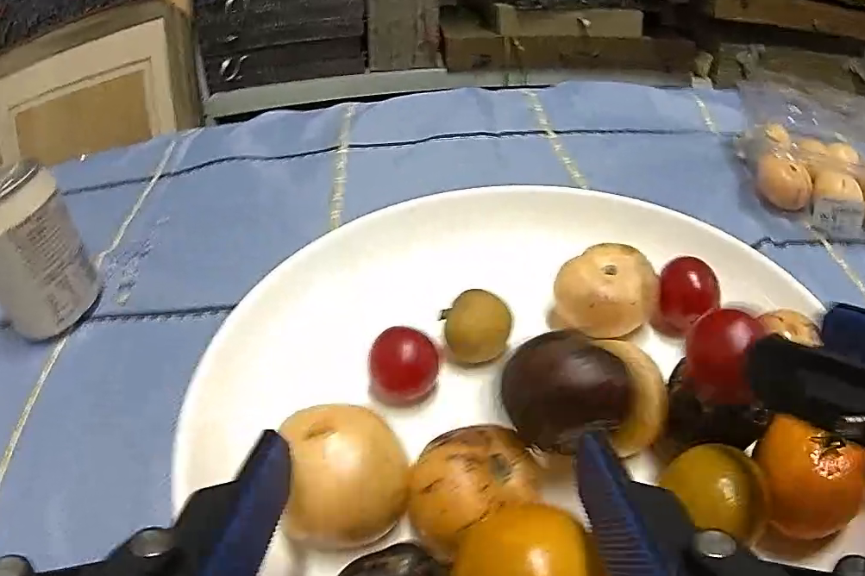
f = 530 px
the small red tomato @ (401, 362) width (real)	1.0 inches
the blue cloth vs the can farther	the blue cloth
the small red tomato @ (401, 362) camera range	7.4 inches
